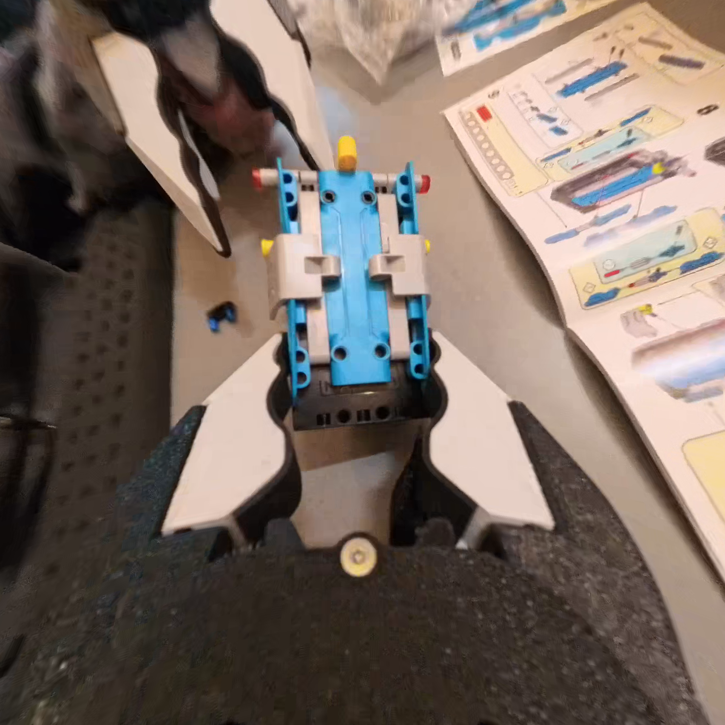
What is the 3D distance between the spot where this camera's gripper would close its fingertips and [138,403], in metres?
0.177

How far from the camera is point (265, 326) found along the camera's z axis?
220mm

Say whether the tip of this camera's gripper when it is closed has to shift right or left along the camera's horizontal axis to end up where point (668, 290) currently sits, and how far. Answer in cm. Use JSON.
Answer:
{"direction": "right", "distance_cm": 14.0}

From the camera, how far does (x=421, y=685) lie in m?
0.039

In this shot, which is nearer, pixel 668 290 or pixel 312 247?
pixel 312 247

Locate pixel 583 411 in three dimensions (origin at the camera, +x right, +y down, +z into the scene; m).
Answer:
(0.102, 0.022, 0.140)

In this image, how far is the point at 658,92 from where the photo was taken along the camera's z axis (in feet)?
0.538

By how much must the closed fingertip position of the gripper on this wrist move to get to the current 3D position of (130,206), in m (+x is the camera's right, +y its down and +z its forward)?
(-0.221, -0.134, 0.139)

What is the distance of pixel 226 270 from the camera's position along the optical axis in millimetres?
251

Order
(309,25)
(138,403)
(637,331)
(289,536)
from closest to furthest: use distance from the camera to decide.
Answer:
1. (289,536)
2. (637,331)
3. (138,403)
4. (309,25)

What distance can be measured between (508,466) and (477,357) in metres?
0.100

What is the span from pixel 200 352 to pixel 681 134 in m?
0.310

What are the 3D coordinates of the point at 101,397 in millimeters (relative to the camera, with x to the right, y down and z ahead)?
(-195, 26, 227)

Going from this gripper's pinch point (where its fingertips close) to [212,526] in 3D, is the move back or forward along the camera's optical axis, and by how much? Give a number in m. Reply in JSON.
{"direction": "back", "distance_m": 0.092}

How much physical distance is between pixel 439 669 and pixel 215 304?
0.256 metres

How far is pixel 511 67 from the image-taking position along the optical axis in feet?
0.688

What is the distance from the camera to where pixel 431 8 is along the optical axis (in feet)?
0.706

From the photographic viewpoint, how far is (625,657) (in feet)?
0.144

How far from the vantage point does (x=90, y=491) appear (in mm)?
203

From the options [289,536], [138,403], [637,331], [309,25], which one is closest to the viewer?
[289,536]

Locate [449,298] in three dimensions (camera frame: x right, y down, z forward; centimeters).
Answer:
(5.1, -3.7, 17.8)

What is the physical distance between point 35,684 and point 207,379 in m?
0.198

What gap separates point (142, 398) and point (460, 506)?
0.776 feet

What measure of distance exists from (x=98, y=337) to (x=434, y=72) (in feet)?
1.116

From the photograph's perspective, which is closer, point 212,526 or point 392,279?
point 212,526

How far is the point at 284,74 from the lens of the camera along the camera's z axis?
0.139 metres

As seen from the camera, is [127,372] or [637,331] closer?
[637,331]
